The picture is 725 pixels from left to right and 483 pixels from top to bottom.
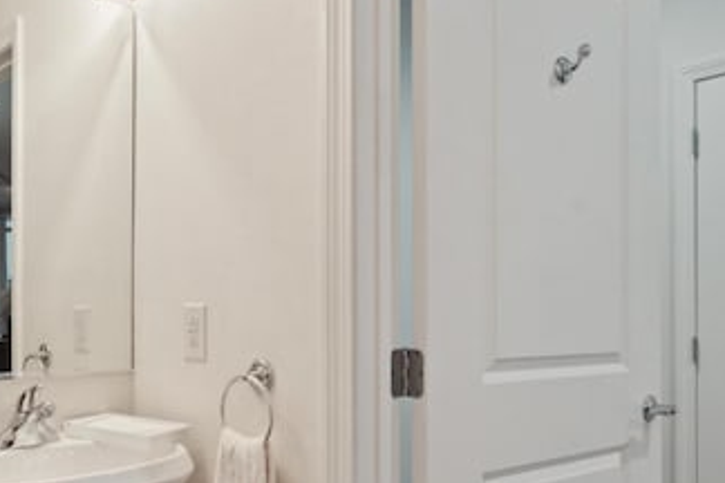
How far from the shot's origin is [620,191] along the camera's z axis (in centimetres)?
172

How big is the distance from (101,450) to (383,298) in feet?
2.37

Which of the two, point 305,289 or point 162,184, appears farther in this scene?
point 162,184

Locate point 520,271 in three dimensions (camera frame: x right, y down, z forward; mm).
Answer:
(317, 68, 1452)

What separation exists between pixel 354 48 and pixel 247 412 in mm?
749

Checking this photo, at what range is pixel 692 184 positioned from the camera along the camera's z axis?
2.73m

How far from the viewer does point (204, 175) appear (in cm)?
153

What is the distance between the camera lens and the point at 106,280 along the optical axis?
166 cm

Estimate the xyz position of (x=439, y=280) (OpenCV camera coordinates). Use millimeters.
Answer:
(139, 77, 1298)

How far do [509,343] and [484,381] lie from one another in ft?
0.34

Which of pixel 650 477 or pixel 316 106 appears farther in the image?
pixel 650 477

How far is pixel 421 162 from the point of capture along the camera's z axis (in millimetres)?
1314

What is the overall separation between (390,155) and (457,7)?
32 centimetres

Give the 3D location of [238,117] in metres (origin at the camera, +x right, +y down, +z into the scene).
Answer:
(-0.27, -0.26, 1.46)

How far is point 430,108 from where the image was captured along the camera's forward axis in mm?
1322

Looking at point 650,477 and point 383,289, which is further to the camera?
point 650,477

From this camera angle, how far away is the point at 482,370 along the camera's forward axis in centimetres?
136

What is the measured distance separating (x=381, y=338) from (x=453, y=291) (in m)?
0.17

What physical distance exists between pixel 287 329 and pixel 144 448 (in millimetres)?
399

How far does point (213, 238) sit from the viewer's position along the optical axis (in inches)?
58.8

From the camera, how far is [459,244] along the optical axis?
1.34 m
